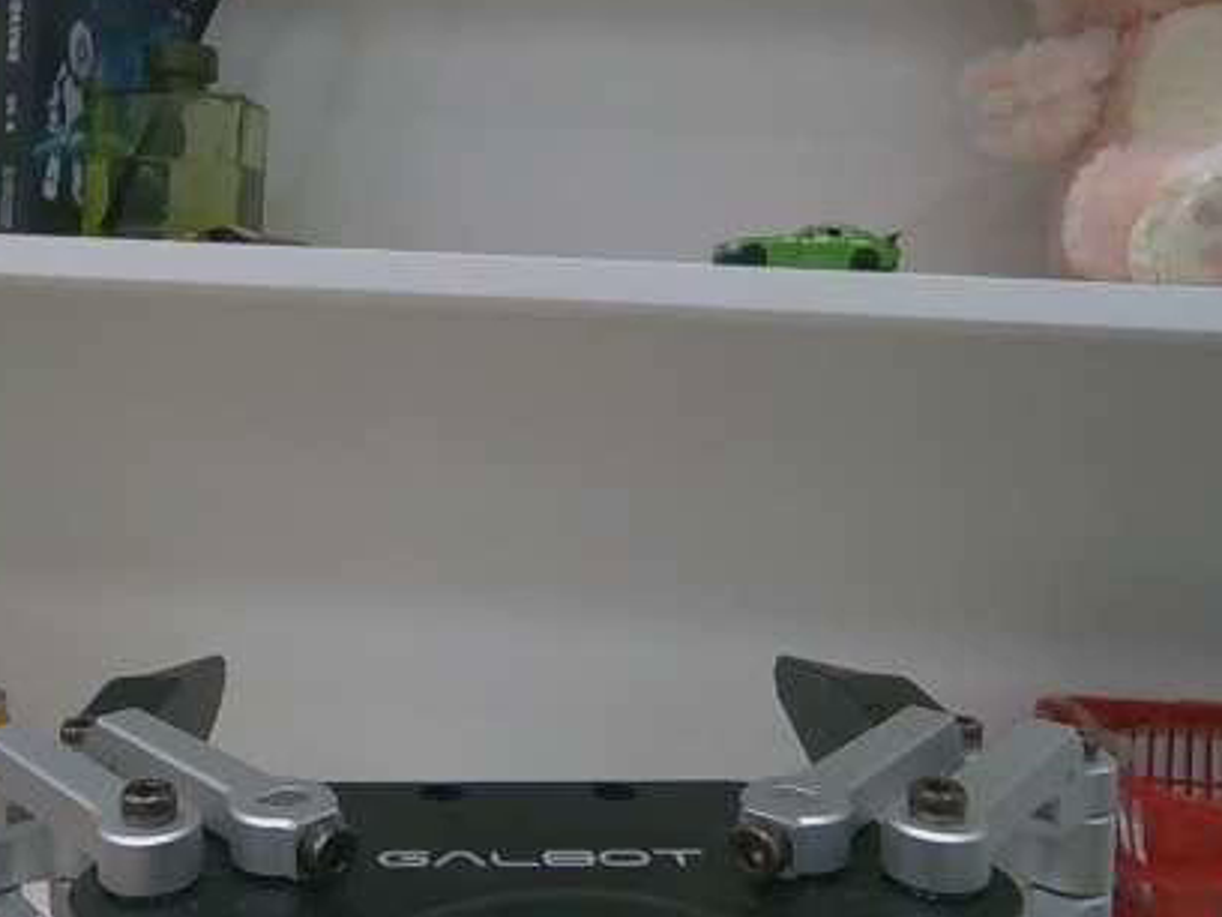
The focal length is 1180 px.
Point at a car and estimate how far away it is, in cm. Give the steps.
Location: (807, 244)
Edges: (714, 248), (903, 248)
Apparent size = 903 − 714 = 189 px
True size ≈ 8.3 cm
Distance from the camera = focal length × true size ÷ apparent size = 1180 × 8.3 ÷ 189 = 51.8 cm
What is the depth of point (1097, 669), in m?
0.713
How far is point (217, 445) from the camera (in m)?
0.764
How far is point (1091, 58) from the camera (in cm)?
58.4
